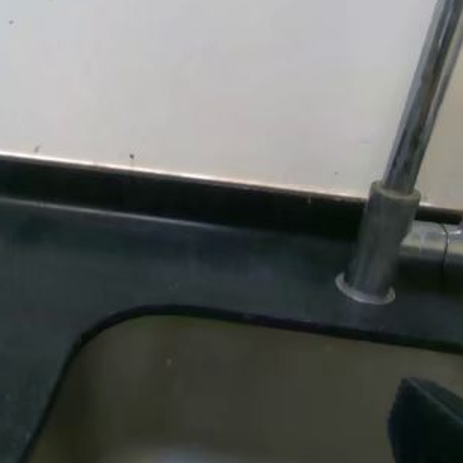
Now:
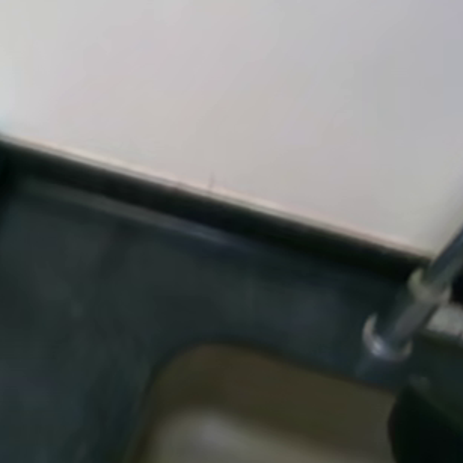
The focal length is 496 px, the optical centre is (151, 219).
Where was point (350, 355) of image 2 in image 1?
[327, 308]
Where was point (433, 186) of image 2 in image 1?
[368, 108]
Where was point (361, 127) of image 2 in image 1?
[279, 48]
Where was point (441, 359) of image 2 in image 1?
[431, 301]
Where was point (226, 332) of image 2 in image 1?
[170, 298]
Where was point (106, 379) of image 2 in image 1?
[9, 357]
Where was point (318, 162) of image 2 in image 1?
[244, 101]
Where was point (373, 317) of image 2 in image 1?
[342, 272]
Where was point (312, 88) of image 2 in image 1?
[221, 8]
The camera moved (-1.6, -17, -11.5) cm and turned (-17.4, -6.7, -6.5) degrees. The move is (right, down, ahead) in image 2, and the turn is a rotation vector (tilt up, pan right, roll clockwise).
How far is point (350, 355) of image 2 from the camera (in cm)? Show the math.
Match in image 1: (327, 308)
Lens distortion: small
Without the rotation = (327, 308) rotated by (17.4, 6.7, 6.5) degrees = (389, 180)
Disparity in y = 180 − 355 = -175 px
Pixels from centre = 180 − 219 = -39 px
Depth = (focal length × move down − pixels from centre × move ahead) ÷ disparity = (496 × (-17) − (-39) × (-11.5)) ÷ (-175) = (-8432 − 448.5) ÷ (-175) = -8880.5 ÷ (-175) = 50.7 cm
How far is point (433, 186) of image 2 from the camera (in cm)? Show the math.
Match in image 1: (368, 108)
Lens distortion: small
Without the rotation = (368, 108) rotated by (17.4, 6.7, 6.5) degrees = (497, -46)
Disparity in y = -46 − 186 = -232 px
Pixels from centre = -46 − 219 = -265 px
Depth = (focal length × move down − pixels from centre × move ahead) ÷ disparity = (496 × (-17) − (-265) × (-11.5)) ÷ (-232) = (-8432 − 3047.5) ÷ (-232) = -11479.5 ÷ (-232) = 49.5 cm
